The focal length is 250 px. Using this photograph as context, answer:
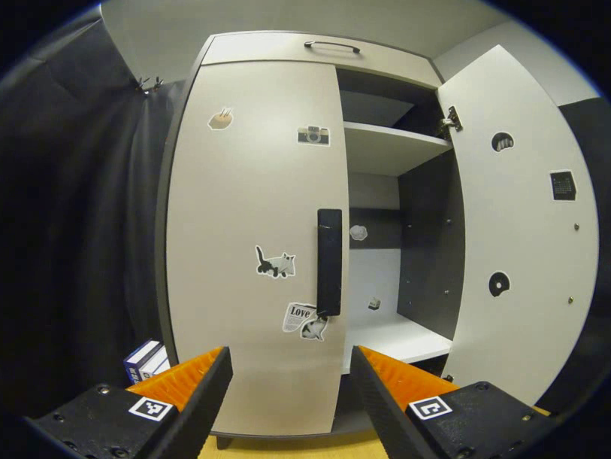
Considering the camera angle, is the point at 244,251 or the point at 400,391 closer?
the point at 400,391

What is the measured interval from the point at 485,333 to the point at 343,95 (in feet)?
2.001

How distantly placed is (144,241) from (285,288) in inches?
25.75

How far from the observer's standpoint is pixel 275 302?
300mm

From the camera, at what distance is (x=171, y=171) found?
291mm

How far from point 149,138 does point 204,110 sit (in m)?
0.642

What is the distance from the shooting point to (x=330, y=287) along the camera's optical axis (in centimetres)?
27.6

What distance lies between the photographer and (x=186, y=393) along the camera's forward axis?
75 mm

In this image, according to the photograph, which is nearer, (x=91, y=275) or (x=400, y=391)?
(x=400, y=391)

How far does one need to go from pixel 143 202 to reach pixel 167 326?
2.071ft

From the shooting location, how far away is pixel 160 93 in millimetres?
746

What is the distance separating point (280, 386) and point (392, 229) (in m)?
0.526

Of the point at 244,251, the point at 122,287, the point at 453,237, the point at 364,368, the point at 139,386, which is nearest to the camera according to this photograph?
the point at 139,386

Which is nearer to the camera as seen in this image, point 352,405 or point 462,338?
point 462,338

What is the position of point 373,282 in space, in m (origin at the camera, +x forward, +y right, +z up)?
(0.637, 0.190, -0.165)

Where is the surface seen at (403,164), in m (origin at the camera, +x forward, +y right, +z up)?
(0.534, 0.240, 0.182)

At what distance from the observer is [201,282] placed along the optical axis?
0.287 metres

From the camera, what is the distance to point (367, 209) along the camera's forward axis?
2.100 feet

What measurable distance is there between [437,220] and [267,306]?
0.401 meters

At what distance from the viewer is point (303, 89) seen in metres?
0.333

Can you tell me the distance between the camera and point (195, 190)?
0.963 ft

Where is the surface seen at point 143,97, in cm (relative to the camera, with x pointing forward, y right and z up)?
(71.5, -68.0, 67.3)

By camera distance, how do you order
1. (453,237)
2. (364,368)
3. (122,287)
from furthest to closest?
1. (122,287)
2. (453,237)
3. (364,368)
